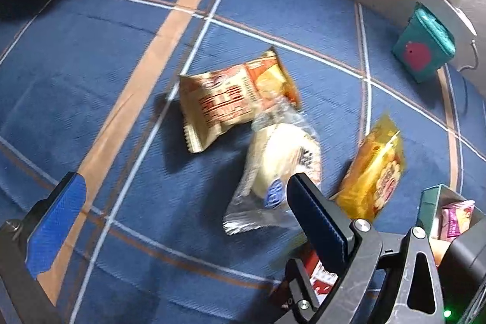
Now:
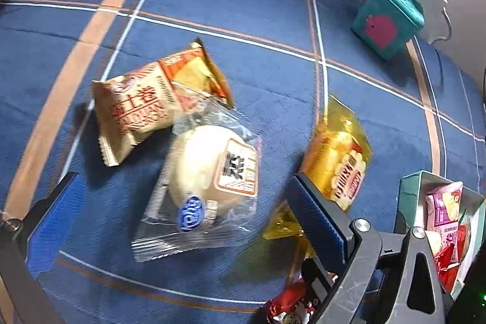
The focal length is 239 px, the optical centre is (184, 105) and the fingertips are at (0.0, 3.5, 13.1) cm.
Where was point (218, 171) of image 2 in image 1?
[294, 161]
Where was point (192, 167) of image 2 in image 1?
[275, 156]
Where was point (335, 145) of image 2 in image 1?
[383, 154]
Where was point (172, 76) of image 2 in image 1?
[255, 79]
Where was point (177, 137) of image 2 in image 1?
[255, 131]
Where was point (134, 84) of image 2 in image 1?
[224, 82]
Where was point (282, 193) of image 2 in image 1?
[331, 190]
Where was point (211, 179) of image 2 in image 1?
[290, 167]
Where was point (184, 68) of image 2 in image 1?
[264, 73]
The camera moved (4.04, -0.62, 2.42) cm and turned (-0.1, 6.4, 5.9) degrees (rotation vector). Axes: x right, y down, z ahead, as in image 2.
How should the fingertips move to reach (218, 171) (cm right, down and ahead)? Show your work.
Same point in image 1: (294, 161)
Lens distortion: too large to triangulate
Depth ≈ 12.3 cm
Right of the camera = (x - centre x) × depth / focal length = (218 - 184) × 12.3 / 239 = 1.7 cm
Down from the camera = (y - centre y) × depth / focal length = (171 - 105) × 12.3 / 239 = 3.4 cm
From the fingertips = (right, down, depth) - fingertips = (1.7, 3.4, 12.3) - (0.0, 3.5, 13.1) = (1.7, -0.1, -0.8) cm
Would closing now pinch that exact spot? yes
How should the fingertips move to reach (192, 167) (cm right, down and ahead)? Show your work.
Same point in image 1: (275, 156)
Lens distortion: too large to triangulate
Depth ≈ 12.1 cm
Right of the camera = (x - centre x) × depth / focal length = (192 - 184) × 12.1 / 239 = 0.4 cm
Down from the camera = (y - centre y) × depth / focal length = (167 - 105) × 12.1 / 239 = 3.1 cm
From the fingertips = (right, down, depth) - fingertips = (0.4, 3.1, 12.1) - (0.0, 3.5, 13.1) = (0.4, -0.4, -1.0) cm
Would closing now pinch that exact spot? yes
